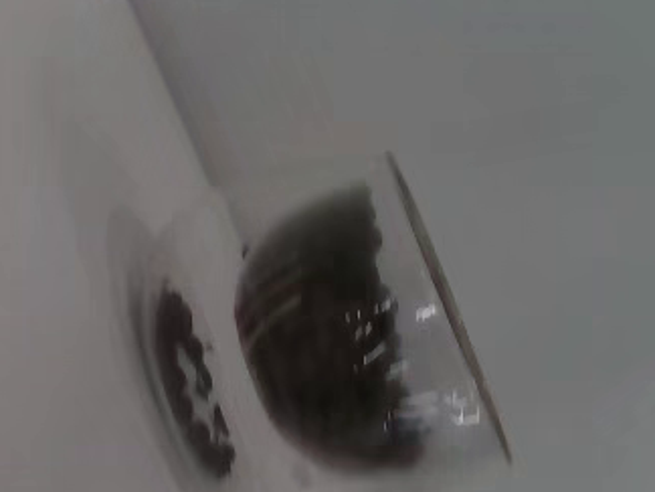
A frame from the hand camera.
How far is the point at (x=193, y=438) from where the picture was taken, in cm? around 33 cm
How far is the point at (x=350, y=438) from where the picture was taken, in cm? around 32 cm
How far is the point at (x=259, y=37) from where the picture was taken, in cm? around 56 cm
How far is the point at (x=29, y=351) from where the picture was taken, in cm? around 24 cm
